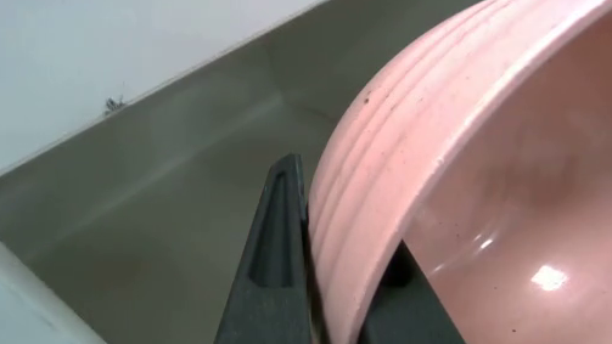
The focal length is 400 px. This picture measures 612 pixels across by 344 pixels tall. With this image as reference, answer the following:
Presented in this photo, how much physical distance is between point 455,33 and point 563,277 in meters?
0.115

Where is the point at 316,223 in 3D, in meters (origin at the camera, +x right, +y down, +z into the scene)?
(0.002, 0.011, 0.087)

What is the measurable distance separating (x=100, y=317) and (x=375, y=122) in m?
0.433

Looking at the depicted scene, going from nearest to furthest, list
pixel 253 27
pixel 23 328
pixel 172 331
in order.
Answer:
pixel 23 328 < pixel 253 27 < pixel 172 331

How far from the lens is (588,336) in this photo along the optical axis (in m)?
0.142

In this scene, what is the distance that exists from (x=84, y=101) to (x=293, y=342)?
0.079 meters

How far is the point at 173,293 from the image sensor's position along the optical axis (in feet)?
1.382

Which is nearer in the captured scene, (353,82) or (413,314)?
(413,314)

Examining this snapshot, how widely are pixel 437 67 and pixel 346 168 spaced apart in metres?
0.026

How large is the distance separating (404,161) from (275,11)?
78mm

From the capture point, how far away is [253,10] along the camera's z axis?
12.0 centimetres

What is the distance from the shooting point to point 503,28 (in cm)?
7.2

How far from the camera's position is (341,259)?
0.245 ft

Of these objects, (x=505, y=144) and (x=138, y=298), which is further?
(x=138, y=298)

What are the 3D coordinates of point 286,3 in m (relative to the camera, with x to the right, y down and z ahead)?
(-0.006, -0.052, 0.126)

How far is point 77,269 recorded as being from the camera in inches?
17.44

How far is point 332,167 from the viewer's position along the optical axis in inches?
3.54

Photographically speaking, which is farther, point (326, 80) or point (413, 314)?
point (326, 80)

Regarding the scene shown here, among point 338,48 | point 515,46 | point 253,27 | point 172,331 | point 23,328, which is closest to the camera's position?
point 515,46

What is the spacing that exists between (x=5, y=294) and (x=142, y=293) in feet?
1.227

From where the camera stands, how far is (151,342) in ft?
1.267

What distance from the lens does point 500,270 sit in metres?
0.154

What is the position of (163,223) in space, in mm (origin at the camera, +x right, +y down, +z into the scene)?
(-170, 61, 468)
